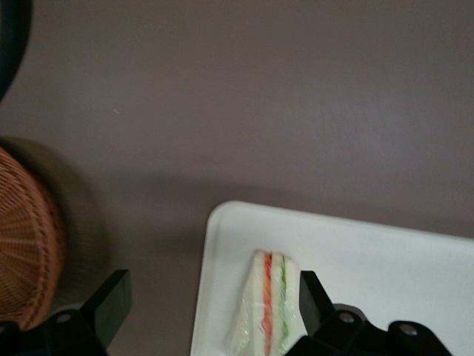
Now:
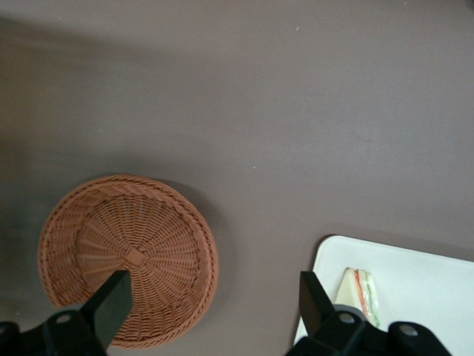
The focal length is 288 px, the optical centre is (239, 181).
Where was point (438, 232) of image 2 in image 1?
[389, 192]
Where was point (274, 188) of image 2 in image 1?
[145, 137]
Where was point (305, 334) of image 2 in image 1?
[205, 345]
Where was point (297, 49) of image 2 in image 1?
out of view
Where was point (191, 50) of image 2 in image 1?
out of view
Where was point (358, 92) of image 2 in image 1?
out of view
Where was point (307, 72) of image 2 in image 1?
out of view
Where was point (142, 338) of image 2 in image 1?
out of view
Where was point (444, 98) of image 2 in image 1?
out of view
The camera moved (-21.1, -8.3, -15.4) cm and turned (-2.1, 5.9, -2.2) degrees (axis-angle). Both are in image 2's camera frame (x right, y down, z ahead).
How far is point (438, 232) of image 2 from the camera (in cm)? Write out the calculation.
In image 1: (389, 192)
Lens distortion: small
Without the rotation = (389, 192) rotated by (2.1, -5.9, 2.2) degrees = (353, 186)
Shift in x = 353 - 438 = -85 px
Pixels from centre = 353 - 239 = 114 px
Depth = (focal length * move right - pixels from centre * move ahead) / shift = (288 * (-21.1) - 114 * (-15.4)) / (-85) = (-6076.8 - (-1755.6)) / (-85) = -4321.2 / (-85) = 50.8 cm
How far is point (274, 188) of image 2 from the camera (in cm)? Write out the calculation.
In image 1: (145, 137)
Lens distortion: small
Without the rotation = (145, 137) rotated by (2.1, -5.9, 2.2) degrees = (112, 120)
Shift in x = 112 - 274 = -162 px
Pixels from centre = 112 - 239 = -127 px
Depth = (focal length * move right - pixels from centre * move ahead) / shift = (288 * (-21.1) - (-127) * (-15.4)) / (-162) = (-6076.8 - 1955.8) / (-162) = -8032.6 / (-162) = 49.6 cm
